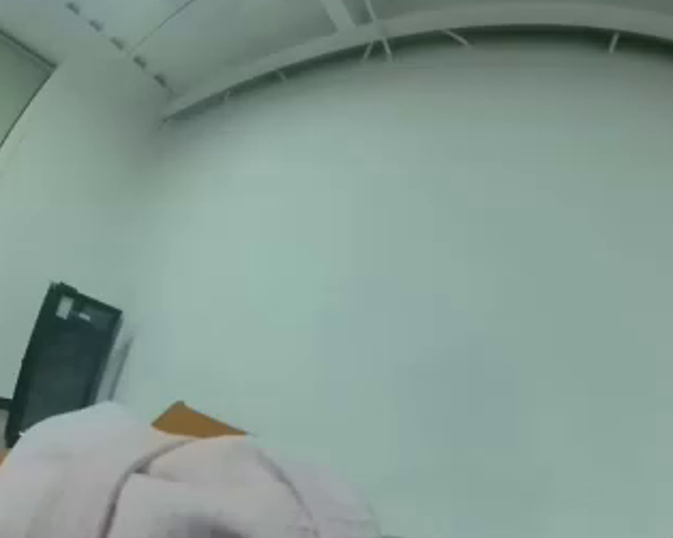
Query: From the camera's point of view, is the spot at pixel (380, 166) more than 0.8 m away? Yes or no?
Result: yes
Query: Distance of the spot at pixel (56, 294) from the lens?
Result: The spot at pixel (56, 294) sits about 145.0 cm away.
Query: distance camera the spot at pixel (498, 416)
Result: Around 71.1 cm.
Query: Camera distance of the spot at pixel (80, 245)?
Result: Looks like 227.6 cm.
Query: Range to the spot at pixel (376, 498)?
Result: It's roughly 71.7 cm from the lens.
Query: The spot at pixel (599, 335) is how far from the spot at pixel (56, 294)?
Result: Around 229.4 cm.
